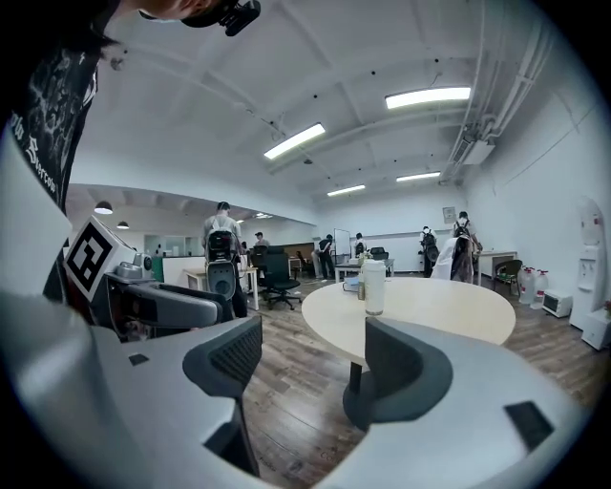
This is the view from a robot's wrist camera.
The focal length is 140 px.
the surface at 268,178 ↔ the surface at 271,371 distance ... 4.46 meters.
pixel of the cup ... 374,287
